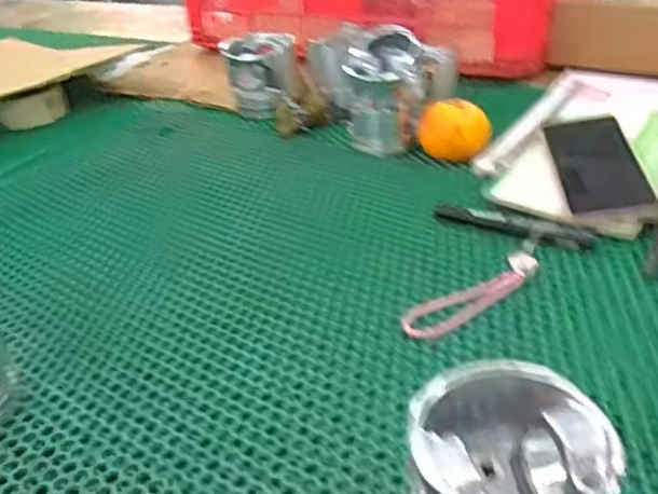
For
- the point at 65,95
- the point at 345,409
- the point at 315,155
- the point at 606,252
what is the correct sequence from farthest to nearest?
1. the point at 65,95
2. the point at 315,155
3. the point at 606,252
4. the point at 345,409

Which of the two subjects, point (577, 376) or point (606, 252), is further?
point (606, 252)

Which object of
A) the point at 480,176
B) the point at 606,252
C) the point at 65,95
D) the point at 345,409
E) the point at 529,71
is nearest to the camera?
the point at 345,409

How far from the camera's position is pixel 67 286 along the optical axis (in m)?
0.623

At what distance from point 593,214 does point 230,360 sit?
1.094 ft

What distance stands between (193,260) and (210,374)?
0.171 meters

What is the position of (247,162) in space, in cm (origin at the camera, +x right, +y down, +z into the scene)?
(-9.6, -10.0, 82.0)

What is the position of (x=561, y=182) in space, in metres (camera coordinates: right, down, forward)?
(0.211, -0.058, 0.630)

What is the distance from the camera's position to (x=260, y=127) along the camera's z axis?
2.913 ft

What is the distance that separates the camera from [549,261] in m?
0.567

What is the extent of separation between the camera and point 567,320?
0.512m

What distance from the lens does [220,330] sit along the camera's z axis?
21.53 inches

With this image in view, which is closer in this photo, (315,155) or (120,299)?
(120,299)

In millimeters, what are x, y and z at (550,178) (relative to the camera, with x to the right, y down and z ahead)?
(205, -63, 643)

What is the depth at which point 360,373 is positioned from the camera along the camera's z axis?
488mm

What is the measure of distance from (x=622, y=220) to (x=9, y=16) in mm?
1505

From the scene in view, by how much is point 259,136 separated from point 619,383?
54.7cm

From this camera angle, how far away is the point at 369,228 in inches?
25.97

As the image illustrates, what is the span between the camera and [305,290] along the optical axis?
0.588 metres

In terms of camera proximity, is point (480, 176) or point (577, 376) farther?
point (480, 176)

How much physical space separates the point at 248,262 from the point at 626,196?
33.8cm

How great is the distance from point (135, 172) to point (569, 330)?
0.541 metres

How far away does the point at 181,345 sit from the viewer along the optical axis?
53.4cm
